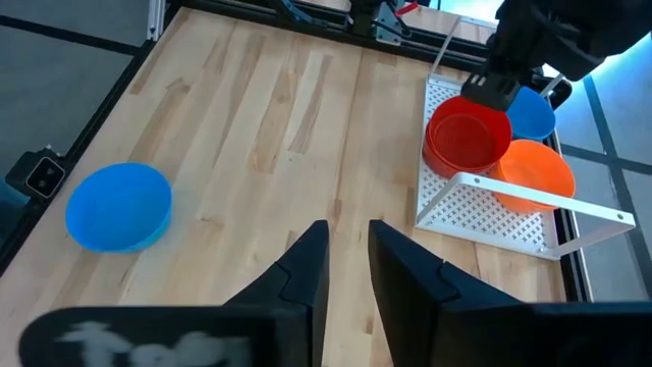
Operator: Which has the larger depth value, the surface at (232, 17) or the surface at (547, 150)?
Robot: The surface at (232, 17)
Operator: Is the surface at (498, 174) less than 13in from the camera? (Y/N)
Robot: N
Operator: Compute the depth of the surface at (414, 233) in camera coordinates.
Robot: 19.0in
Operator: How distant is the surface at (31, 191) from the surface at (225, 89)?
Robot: 12.0in
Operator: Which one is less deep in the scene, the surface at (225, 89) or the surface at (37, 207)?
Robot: The surface at (37, 207)
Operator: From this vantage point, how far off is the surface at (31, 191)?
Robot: 16.0in
